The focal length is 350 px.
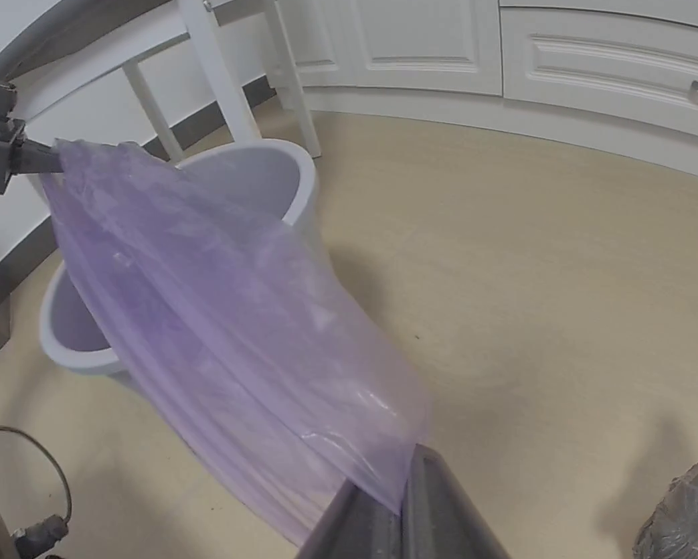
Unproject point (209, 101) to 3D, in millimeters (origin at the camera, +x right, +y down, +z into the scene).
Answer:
(-515, -630, 1136)

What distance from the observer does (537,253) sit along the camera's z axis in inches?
16.68

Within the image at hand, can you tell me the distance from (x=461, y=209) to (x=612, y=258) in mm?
241

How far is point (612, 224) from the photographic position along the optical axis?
0.418 m

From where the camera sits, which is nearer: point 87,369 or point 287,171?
point 87,369

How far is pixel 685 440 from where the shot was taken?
0.216 m

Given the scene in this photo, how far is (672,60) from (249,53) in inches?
51.56

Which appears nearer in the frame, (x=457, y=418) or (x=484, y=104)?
(x=457, y=418)

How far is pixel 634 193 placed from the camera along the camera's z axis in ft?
1.457

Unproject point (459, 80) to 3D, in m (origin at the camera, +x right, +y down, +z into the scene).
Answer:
(0.225, -0.424, 0.646)

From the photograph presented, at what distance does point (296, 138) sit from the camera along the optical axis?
902 mm

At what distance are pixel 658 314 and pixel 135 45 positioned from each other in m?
0.662

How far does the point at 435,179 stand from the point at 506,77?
0.849 feet

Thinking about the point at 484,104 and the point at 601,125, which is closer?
the point at 601,125

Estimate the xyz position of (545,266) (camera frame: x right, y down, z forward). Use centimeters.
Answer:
(25.3, -1.7, 40.6)

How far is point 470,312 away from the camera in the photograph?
394 mm

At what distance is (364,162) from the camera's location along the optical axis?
28.23 inches

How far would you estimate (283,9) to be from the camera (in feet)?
2.608

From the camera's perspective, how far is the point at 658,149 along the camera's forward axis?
0.453m

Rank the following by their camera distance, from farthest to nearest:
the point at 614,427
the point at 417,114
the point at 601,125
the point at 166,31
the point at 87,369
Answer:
the point at 417,114, the point at 601,125, the point at 166,31, the point at 614,427, the point at 87,369

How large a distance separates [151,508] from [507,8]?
0.902m

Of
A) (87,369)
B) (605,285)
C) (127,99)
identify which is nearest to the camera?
(87,369)

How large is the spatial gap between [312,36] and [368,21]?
0.203 metres
